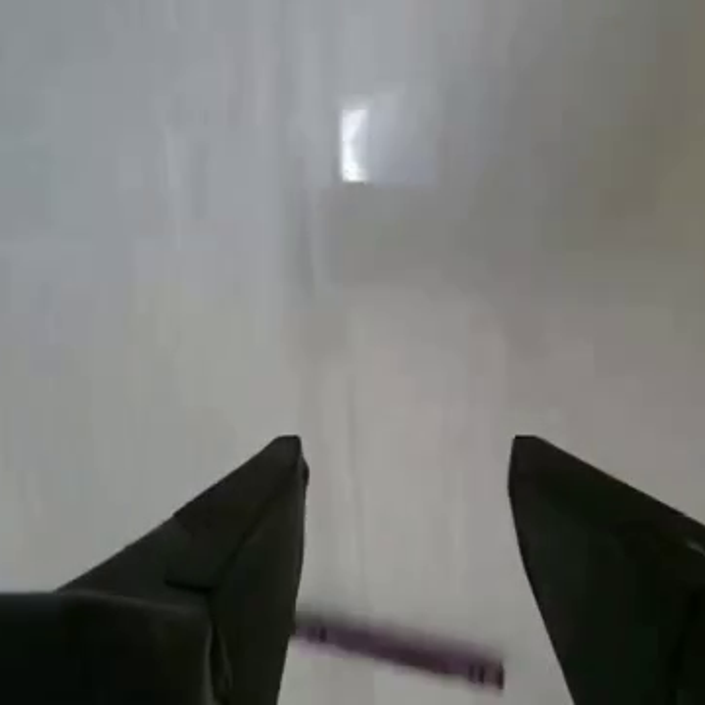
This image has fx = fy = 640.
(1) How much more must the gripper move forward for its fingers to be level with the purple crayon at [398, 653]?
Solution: 8.6 cm.
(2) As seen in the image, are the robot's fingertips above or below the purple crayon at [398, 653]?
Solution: Above.
